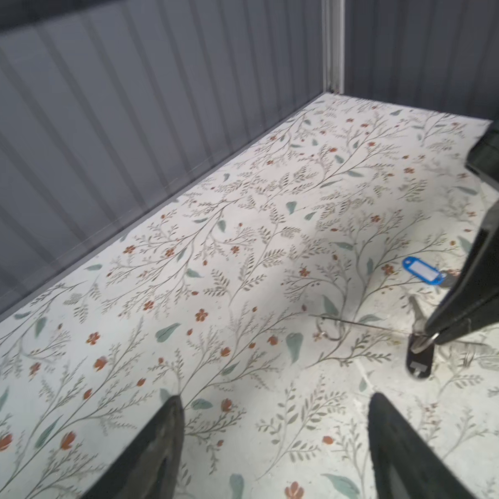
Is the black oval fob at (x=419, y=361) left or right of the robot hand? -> Right
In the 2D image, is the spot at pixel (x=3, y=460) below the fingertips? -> Yes
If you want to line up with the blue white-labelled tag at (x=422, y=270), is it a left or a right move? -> Right
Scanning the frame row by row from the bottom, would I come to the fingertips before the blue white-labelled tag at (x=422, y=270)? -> Yes
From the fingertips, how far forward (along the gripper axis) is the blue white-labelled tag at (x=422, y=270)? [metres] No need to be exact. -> Around 0.24 metres
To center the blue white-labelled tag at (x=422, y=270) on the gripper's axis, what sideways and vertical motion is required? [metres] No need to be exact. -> 0.19 metres right, 0.09 metres down
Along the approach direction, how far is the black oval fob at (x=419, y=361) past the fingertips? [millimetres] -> Around 135 millimetres
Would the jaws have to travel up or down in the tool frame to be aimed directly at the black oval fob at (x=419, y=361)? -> Down
